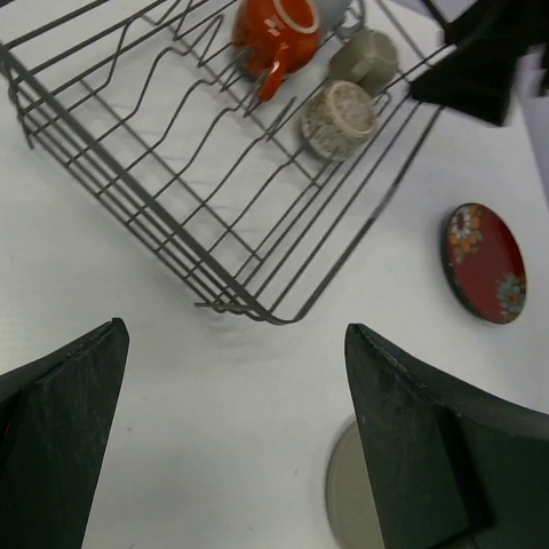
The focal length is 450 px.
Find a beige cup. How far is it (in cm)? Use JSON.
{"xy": [366, 62], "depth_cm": 45.4}
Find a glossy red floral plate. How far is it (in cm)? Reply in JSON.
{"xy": [480, 254], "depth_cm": 58.2}
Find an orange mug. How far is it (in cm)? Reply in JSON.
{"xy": [278, 31], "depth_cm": 39.3}
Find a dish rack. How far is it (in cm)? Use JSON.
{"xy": [137, 97], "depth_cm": 39.1}
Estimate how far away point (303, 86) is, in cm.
50.0
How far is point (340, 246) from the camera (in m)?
0.472
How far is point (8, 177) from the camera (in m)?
0.325
